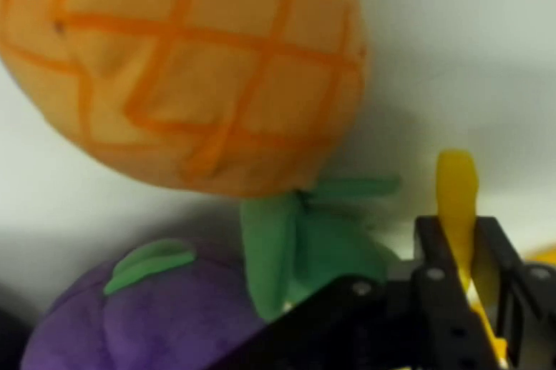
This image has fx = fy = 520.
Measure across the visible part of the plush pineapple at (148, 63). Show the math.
Actual size: about 7.9 cm
Edge pixels: (3, 63), (367, 63)
Apparent size = 367 - 3 = 364 px
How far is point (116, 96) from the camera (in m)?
0.102
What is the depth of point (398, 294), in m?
0.128
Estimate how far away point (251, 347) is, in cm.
10.1
